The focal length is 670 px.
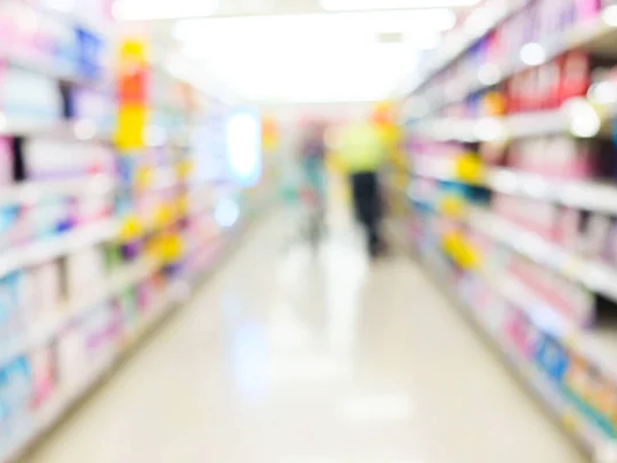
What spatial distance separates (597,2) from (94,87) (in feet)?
8.72

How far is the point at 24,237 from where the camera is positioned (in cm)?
297

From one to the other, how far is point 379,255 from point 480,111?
350cm

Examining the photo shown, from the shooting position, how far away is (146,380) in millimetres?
3928

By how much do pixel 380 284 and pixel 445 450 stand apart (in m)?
3.66

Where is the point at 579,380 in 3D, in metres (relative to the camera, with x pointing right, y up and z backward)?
(1.20, -0.66, -2.99)

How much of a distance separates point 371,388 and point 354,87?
1085 centimetres

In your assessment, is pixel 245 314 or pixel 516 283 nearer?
pixel 516 283

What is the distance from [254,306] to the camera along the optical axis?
5.76m

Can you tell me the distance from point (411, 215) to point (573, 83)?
5.49 m

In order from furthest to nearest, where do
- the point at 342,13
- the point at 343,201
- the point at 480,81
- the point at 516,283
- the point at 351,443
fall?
the point at 343,201
the point at 342,13
the point at 480,81
the point at 516,283
the point at 351,443

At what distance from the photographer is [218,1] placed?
649 centimetres

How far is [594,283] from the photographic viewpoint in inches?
108

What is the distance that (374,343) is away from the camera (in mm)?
4624

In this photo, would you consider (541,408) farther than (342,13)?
No

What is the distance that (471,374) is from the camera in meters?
4.00

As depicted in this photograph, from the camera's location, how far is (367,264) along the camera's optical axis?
25.5 ft

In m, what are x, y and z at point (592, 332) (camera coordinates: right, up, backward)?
(1.25, -0.44, -2.97)

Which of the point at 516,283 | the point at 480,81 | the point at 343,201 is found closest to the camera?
the point at 516,283

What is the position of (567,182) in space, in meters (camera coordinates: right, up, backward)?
(1.21, 0.23, -3.15)

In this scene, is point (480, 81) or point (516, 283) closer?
point (516, 283)

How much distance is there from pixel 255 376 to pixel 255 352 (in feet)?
1.57

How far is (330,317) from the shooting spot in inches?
211
